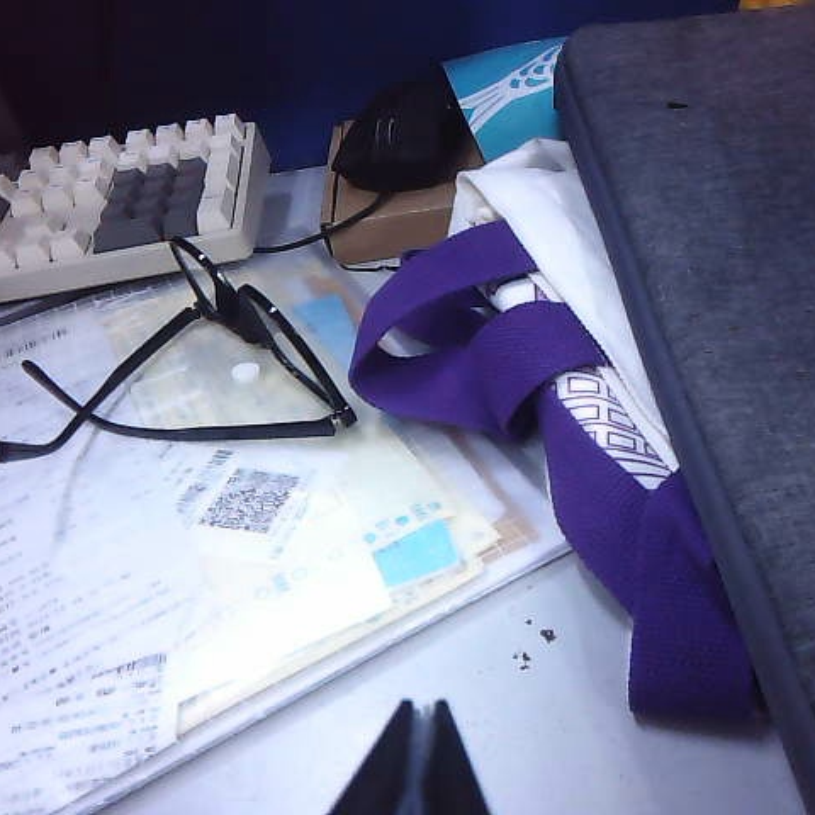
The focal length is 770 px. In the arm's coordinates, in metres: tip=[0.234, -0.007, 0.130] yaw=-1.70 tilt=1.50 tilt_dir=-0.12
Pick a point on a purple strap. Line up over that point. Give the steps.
Purple strap: pixel (569, 442)
Going straight down, the gripper lands: below the image
Error right in the image ~ 0.020 m
Error up in the image ~ 0.146 m
Image right, in the arm's axes = (cos(yaw), sin(yaw)) = (cos(-1.70), sin(-1.70)) = (-0.129, -0.992)
Image up, in the arm's axes = (-sin(yaw), cos(yaw)) = (0.992, -0.129)
Move = error right * image right + error up * image up = 0.020 * (-0.129, -0.992) + 0.146 * (0.992, -0.129) = (0.142, -0.039) m
Goal = tip + move = (0.234, -0.007) + (0.142, -0.039) = (0.376, -0.046) m
Length of the move = sqrt(0.142**2 + (-0.039)**2) = 0.147 m
Lined up before moving (within 0.02 m)? 0.147 >= 0.02, so no
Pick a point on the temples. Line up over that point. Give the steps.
Temples: pixel (163, 430)
Going straight down, the gripper lands: below the image
Error right in the image ~ -0.150 m
Error up in the image ~ 0.200 m
Image right, in the arm's axes = (cos(yaw), sin(yaw)) = (cos(-1.70), sin(-1.70)) = (-0.129, -0.992)
Image up, in the arm's axes = (-sin(yaw), cos(yaw)) = (0.992, -0.129)
Move = error right * image right + error up * image up = -0.150 * (-0.129, -0.992) + 0.200 * (0.992, -0.129) = (0.218, 0.123) m
Goal = tip + move = (0.234, -0.007) + (0.218, 0.123) = (0.452, 0.116) m
Length of the move = sqrt(0.218**2 + 0.123**2) = 0.250 m
Lined up before moving (within 0.02 m)? 0.250 >= 0.02, so no
